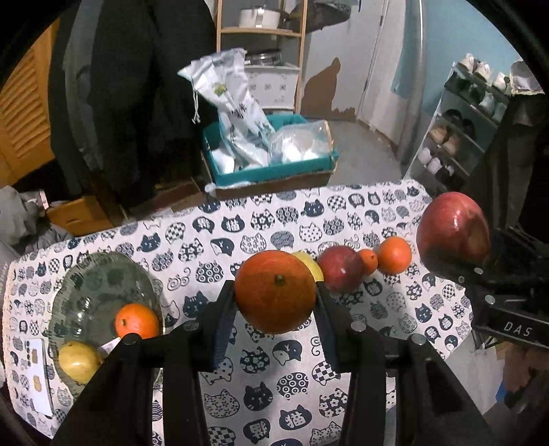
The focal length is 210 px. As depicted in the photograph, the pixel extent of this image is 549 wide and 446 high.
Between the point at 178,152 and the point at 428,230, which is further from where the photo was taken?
the point at 178,152

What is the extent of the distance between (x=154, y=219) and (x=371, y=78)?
6.370ft

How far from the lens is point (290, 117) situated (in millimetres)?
682

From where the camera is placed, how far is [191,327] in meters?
0.074

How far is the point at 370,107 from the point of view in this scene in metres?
1.489

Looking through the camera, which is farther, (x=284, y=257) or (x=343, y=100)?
(x=343, y=100)

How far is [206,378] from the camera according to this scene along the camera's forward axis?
0.196m

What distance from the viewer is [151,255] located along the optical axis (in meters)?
0.302

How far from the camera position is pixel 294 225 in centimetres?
37.0

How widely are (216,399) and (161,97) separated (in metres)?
0.635

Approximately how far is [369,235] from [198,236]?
0.315m

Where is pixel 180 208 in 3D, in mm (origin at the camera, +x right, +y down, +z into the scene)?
(-316, -79, 669)

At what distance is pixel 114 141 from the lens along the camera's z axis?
0.363m

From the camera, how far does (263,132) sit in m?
0.539

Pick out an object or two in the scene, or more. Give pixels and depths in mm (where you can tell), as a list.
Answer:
- teal box [268, 172]: 500 mm
- red apple [341, 269]: 271 mm
- glass plate [89, 285]
- yellow pear [311, 266]
- small tangerine [368, 261]: 306 mm
- yellow fruit [79, 362]

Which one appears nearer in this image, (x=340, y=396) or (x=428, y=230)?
(x=428, y=230)

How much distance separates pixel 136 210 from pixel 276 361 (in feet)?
2.470

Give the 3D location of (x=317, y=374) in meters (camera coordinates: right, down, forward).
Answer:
(0.058, 0.186, 0.225)
